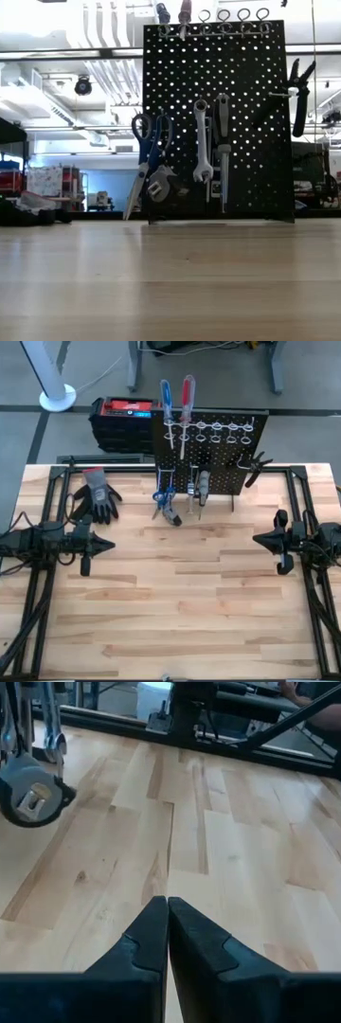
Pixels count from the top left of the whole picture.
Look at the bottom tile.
distance from point (x=205, y=917) to point (x=80, y=862) in inches? Number only.
9.5
Please tell me the depth of point (x=80, y=862) as seen from the camera. (Unit: inches) Number only.
12.1
I need to know: is point (x=205, y=978) over 1 in from the camera?
yes
Which is nearer to us in this shot, point (x=336, y=731) or point (x=205, y=917)?
point (x=205, y=917)
Is it more than 10 in from the camera to point (x=305, y=768)?
yes
please estimate depth for point (x=284, y=834)
(Unit: inches) Number only.
17.8
